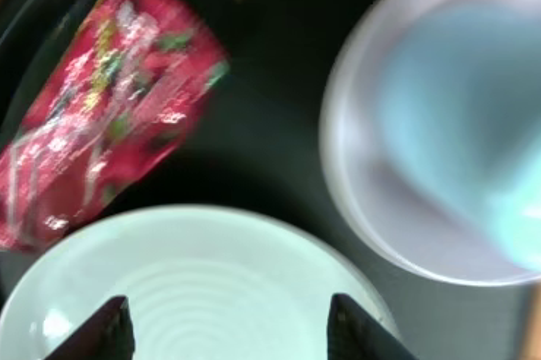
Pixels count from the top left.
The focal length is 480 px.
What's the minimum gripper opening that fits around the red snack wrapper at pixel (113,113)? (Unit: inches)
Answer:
I'd say 2.0 in.
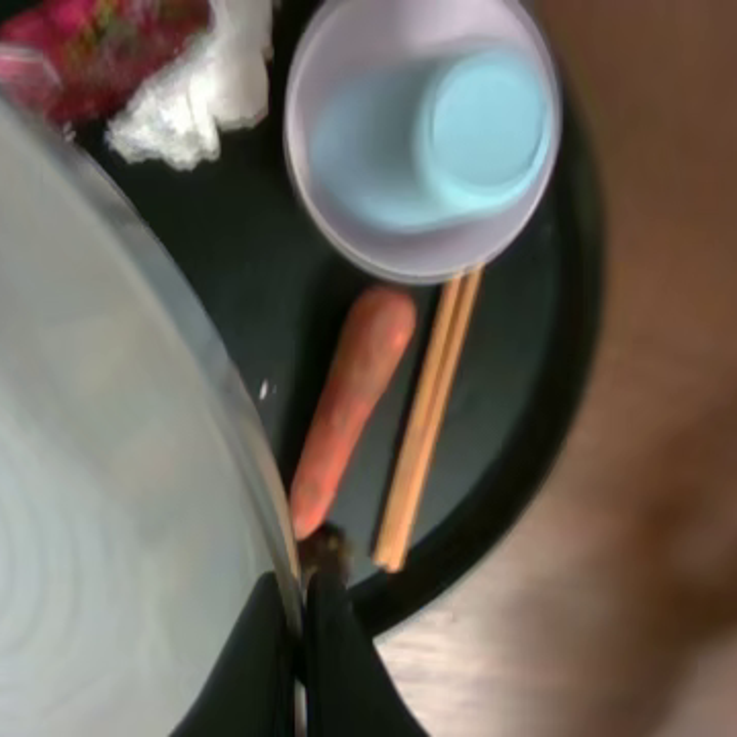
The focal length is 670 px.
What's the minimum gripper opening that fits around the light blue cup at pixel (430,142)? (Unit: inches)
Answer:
I'd say 2.3 in.
